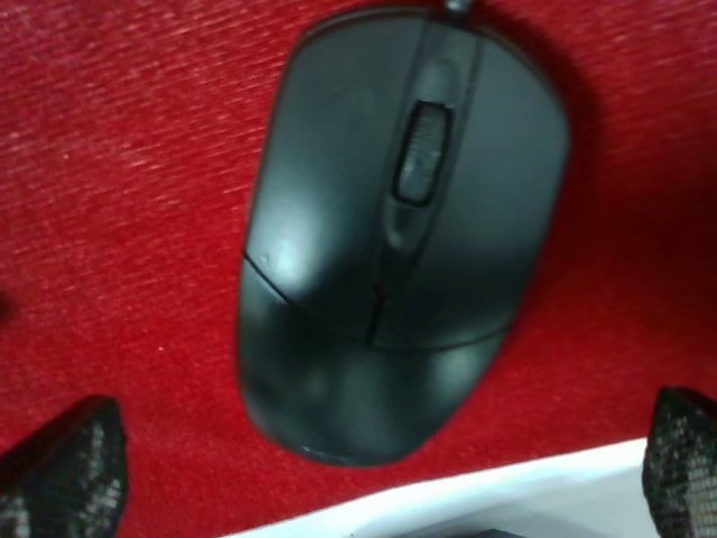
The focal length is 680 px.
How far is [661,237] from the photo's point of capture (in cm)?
16.1

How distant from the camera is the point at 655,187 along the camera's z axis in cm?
15.6

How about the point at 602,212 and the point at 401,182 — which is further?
the point at 602,212

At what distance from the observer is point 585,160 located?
0.154m

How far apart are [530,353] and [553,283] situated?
21 mm

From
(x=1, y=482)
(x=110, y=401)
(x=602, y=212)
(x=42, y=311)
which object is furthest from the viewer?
(x=42, y=311)

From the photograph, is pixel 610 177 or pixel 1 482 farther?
pixel 610 177

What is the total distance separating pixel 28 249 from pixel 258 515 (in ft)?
0.342

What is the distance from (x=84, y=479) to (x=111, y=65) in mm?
93

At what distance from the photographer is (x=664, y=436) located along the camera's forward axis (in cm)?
12.3

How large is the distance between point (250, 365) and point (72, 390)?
0.073 metres

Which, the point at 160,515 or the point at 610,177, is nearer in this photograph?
the point at 610,177

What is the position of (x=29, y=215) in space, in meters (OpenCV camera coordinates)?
(-0.083, -0.013, 0.173)

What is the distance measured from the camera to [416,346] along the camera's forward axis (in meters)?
0.143

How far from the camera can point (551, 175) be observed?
0.133 metres

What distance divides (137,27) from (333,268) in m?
0.070

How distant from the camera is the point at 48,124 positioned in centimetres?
16.2

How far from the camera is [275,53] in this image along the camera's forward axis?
0.493 feet

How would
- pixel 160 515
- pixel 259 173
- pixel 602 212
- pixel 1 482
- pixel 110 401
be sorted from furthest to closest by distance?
pixel 160 515, pixel 602 212, pixel 259 173, pixel 110 401, pixel 1 482

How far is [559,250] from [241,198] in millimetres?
78

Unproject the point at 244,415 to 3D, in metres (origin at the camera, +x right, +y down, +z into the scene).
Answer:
(-0.033, 0.042, 0.196)

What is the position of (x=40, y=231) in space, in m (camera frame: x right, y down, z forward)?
(-0.081, -0.010, 0.174)

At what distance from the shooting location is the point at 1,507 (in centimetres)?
8.8
